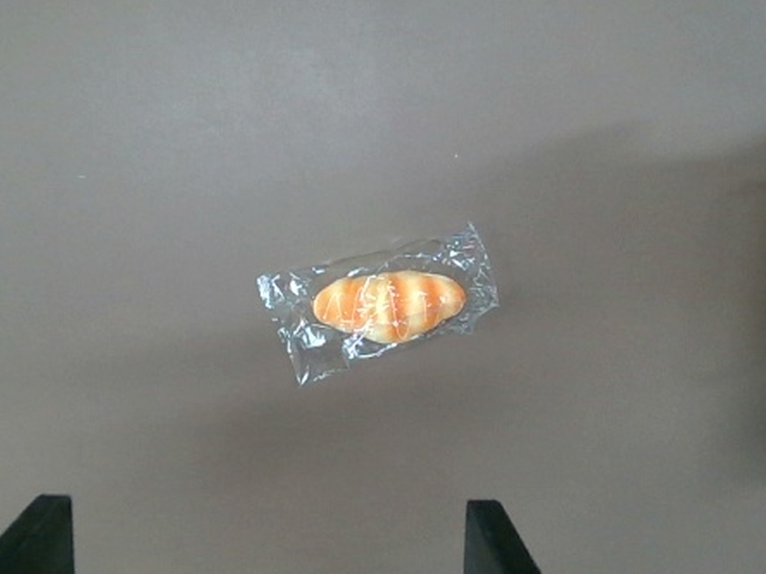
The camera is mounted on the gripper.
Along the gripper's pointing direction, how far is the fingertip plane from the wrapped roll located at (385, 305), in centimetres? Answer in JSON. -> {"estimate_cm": 42.5}
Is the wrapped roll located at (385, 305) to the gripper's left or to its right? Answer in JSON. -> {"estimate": "right"}
